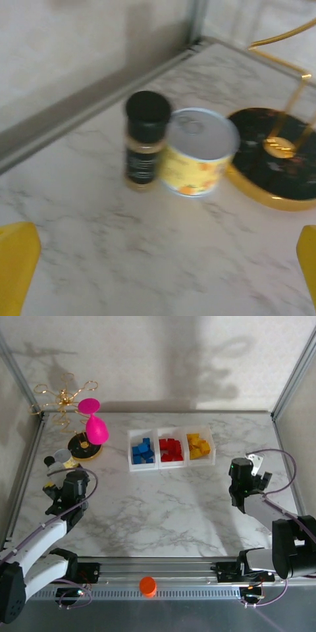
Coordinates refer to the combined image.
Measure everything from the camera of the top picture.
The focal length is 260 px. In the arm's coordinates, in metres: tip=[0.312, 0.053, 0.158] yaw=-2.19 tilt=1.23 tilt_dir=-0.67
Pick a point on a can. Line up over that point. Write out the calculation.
Can: at (199, 151)
Spot straight below the gripper: (140, 311)
Gap right in the image ≈ 0.041 m
Gap up in the image ≈ 0.123 m
Image right, in the arm's axes = (cos(yaw), sin(yaw)) = (cos(-2.19), sin(-2.19)) = (-0.580, -0.814)
Image up, in the arm's axes = (-sin(yaw), cos(yaw)) = (0.814, -0.580)
Move = gap right × image right + gap up × image up = 0.041 × (-0.580, -0.814) + 0.123 × (0.814, -0.580) = (0.076, -0.105) m
Target = tip + move = (0.312, 0.053) + (0.076, -0.105) = (0.388, -0.052) m
Distance to move = √(0.076² + (-0.105)²) = 0.130 m
Lined up before the move (within 0.02 m)? 0.130 ≥ 0.02, so no
